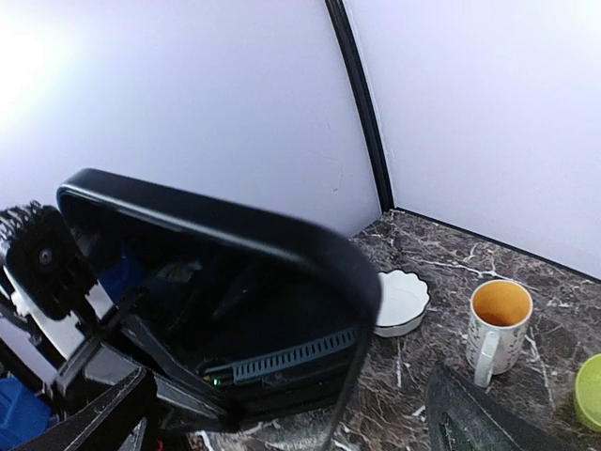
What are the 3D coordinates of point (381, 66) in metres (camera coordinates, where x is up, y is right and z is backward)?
(0.374, 0.210, -0.671)

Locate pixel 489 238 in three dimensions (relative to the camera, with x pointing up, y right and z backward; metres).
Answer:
(-0.027, 0.450, -0.639)

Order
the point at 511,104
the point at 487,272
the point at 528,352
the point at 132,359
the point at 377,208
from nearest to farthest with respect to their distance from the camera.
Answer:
1. the point at 132,359
2. the point at 528,352
3. the point at 511,104
4. the point at 487,272
5. the point at 377,208

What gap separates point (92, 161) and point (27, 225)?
0.482m

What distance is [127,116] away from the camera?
1.687 feet

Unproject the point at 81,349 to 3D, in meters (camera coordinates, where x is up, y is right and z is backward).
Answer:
(-0.066, -0.113, -0.139)

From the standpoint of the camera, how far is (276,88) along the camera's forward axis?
0.657 meters

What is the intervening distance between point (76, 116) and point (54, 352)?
0.437 metres

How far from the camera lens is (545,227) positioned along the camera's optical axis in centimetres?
50.2

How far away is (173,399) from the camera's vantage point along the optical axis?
115mm

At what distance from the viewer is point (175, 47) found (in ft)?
1.705

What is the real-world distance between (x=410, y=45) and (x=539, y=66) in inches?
10.98

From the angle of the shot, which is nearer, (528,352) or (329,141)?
(528,352)

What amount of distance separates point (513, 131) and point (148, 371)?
64.0cm

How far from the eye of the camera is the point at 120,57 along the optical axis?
1.552ft

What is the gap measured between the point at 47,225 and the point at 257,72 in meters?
0.603

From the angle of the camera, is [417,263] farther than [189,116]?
Yes

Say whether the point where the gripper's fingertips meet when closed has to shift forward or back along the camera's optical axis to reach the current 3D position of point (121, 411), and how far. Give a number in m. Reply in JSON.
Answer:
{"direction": "back", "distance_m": 0.023}

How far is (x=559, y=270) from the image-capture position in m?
0.468

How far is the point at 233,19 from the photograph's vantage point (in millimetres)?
559

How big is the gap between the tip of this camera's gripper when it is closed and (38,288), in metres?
0.119

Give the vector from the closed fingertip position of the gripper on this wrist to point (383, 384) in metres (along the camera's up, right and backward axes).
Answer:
(-0.189, 0.139, -0.344)

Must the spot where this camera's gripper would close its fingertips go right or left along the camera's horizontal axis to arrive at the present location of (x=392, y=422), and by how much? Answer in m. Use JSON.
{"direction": "right", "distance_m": 0.140}

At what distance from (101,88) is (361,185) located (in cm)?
66.6

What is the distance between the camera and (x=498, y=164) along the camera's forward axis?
54.4cm

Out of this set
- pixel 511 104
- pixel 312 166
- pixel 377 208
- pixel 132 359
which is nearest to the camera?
pixel 132 359

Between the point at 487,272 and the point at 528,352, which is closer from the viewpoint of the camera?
the point at 528,352
